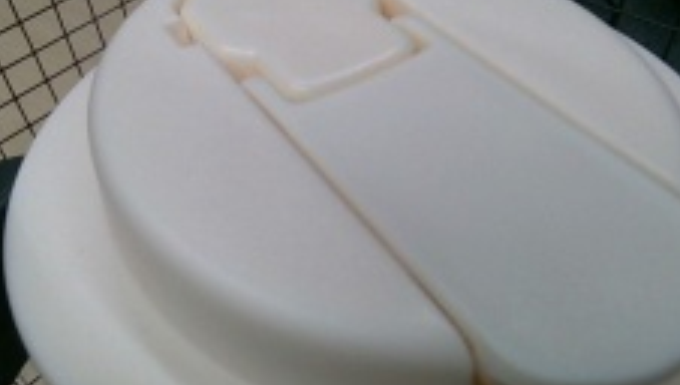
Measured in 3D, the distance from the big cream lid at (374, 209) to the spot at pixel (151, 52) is 1.3 inches.
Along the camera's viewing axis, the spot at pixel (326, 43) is 2.8 inches out.
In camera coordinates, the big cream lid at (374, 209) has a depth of 2.3 inches.
